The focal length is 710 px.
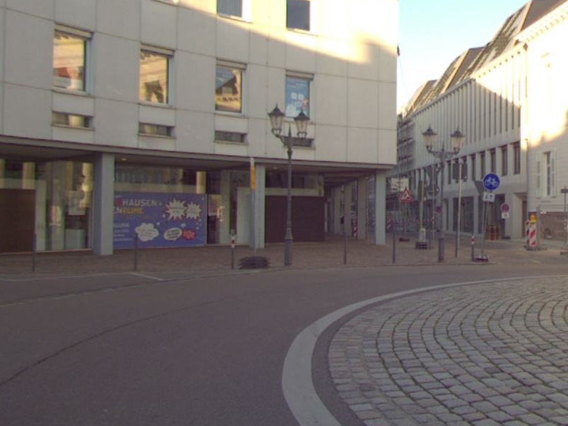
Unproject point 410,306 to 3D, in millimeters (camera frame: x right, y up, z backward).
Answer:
(1927, -1386, -10692)

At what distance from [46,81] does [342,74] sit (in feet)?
41.2

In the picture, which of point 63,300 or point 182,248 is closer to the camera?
point 63,300

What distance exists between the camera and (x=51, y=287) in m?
15.7

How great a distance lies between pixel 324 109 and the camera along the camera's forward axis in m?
31.3

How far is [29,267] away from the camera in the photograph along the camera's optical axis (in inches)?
904

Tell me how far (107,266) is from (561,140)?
2680 centimetres

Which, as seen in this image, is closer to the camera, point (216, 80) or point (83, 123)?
point (83, 123)

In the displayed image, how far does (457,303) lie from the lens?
10.7m

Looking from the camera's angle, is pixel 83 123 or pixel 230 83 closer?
pixel 83 123

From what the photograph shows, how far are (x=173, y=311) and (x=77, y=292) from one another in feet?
13.6

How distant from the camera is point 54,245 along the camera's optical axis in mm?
28582

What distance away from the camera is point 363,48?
3206cm

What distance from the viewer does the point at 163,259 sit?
2644cm

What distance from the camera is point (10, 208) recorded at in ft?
88.0

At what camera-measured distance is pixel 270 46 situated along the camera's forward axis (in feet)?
98.6

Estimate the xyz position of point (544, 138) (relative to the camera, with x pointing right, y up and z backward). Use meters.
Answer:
(15.75, 4.41, -41.19)

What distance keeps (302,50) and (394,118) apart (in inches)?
209

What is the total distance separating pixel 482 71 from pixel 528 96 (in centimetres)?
998

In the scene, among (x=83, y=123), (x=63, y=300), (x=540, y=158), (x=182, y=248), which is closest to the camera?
(x=63, y=300)

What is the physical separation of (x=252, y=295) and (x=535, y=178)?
33.7m

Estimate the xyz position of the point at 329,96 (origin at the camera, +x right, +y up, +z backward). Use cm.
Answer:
(204, 497, -3133)

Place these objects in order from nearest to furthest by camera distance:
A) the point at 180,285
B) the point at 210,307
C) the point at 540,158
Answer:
the point at 210,307, the point at 180,285, the point at 540,158
